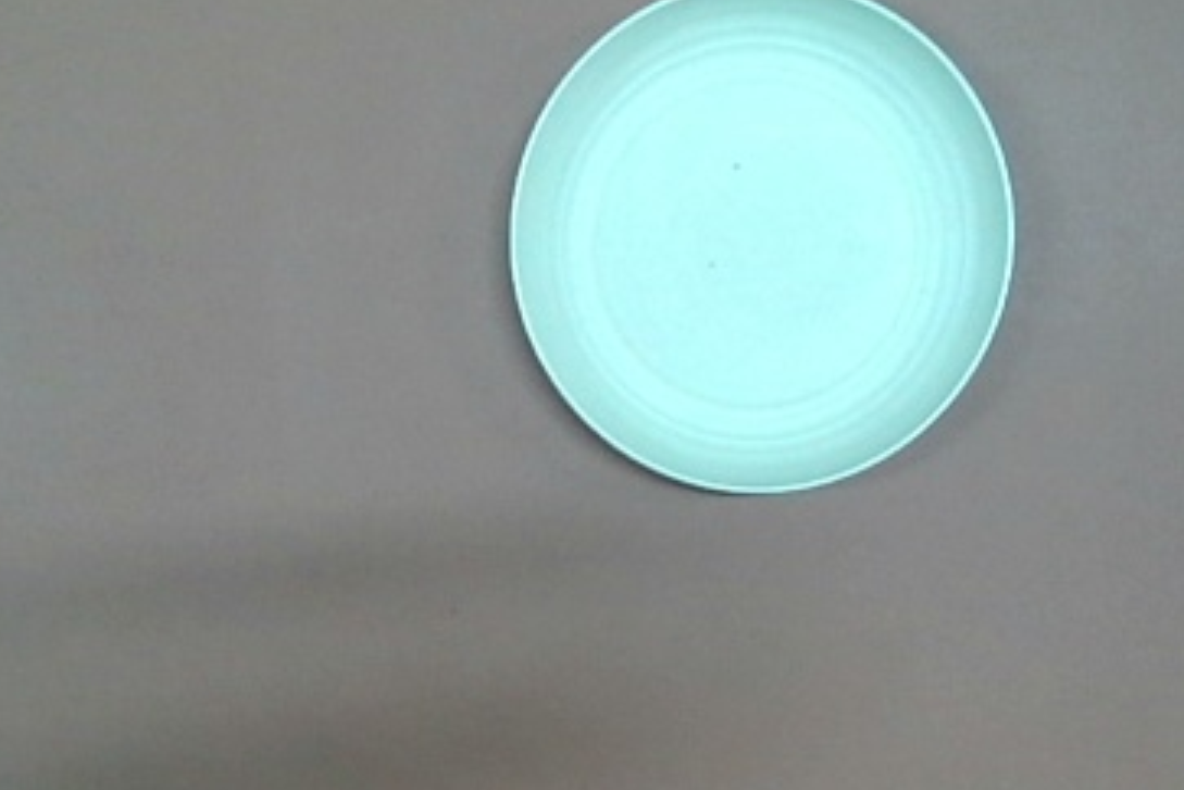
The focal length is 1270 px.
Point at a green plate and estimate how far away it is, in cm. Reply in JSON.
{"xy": [761, 207], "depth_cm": 57.8}
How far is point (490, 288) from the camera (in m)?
0.586
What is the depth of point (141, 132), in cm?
57.4
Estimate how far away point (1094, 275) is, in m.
0.586
